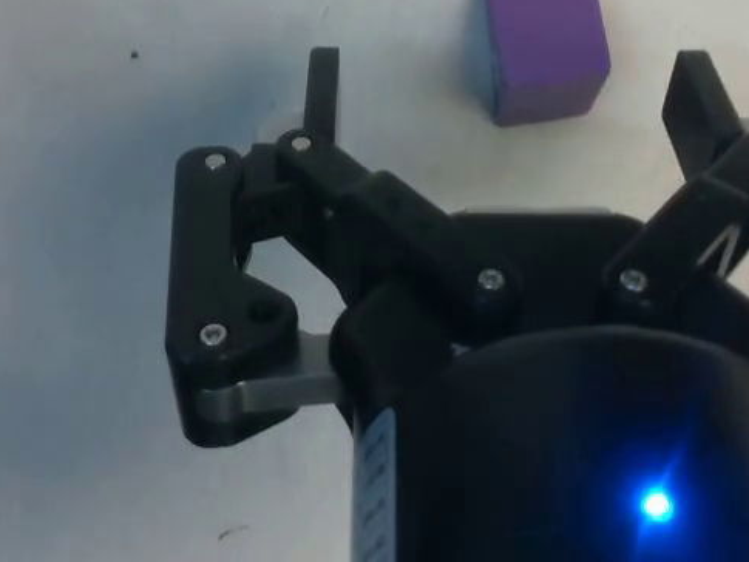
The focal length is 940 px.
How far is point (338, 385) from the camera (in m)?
0.146
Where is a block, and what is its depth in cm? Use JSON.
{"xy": [541, 25], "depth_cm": 25.2}
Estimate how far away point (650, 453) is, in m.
0.107
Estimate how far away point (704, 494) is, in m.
0.103
